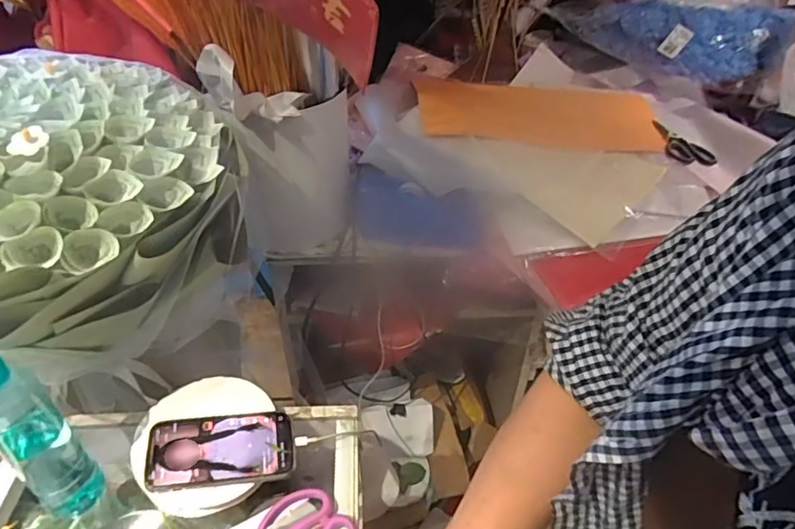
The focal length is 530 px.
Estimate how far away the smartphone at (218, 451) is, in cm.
55.5
